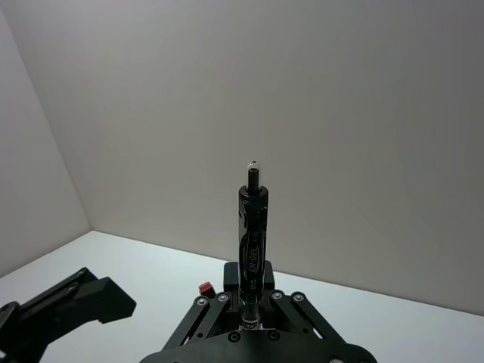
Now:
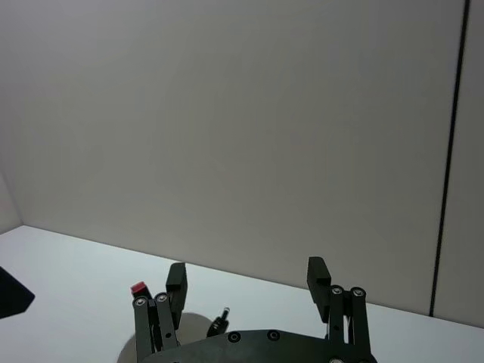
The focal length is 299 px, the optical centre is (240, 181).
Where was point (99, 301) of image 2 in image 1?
[163, 299]
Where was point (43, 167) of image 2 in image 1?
[107, 179]
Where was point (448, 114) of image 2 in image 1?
out of view
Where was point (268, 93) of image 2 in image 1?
[311, 98]
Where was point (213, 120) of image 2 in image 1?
[259, 128]
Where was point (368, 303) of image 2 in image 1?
[427, 304]
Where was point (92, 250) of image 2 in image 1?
[153, 253]
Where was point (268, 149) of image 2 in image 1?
[314, 152]
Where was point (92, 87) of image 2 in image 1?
[146, 104]
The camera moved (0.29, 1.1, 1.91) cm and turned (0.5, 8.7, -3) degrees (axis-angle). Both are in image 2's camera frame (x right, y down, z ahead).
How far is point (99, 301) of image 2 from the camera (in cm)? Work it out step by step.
In image 1: (163, 299)
Lens distortion: small
With the camera's turn undone = (163, 299) rotated by (-0.5, -8.7, 3) degrees = (105, 303)
Disparity in x = 105 - 99 = 6 px, too small to triangulate
Depth ≈ 48.7 cm
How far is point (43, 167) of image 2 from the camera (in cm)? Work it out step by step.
In image 1: (107, 179)
Lens distortion: small
With the camera's turn undone = (107, 179) rotated by (-0.5, -8.7, 3) degrees = (48, 173)
Disparity in y = 173 - 167 = 6 px, too small to triangulate
Depth ≈ 67.4 cm
